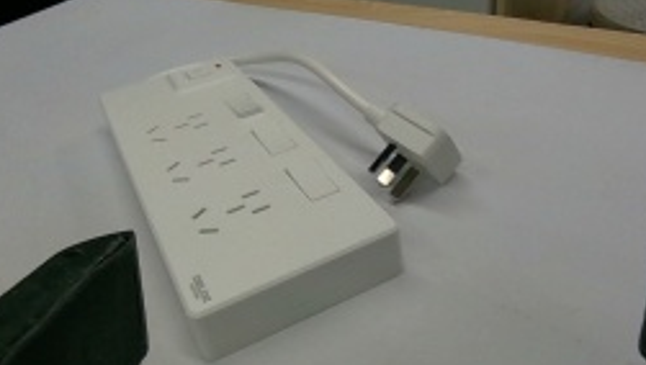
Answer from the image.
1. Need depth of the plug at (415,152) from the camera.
about 25.0 cm
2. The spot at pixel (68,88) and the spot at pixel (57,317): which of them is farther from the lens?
the spot at pixel (68,88)
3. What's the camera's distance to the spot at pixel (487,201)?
about 25.8 cm
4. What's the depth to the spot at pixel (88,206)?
about 29.7 cm
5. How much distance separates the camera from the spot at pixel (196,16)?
about 52.8 cm
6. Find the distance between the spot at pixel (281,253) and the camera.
about 21.0 cm
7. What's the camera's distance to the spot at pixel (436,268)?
about 22.7 cm
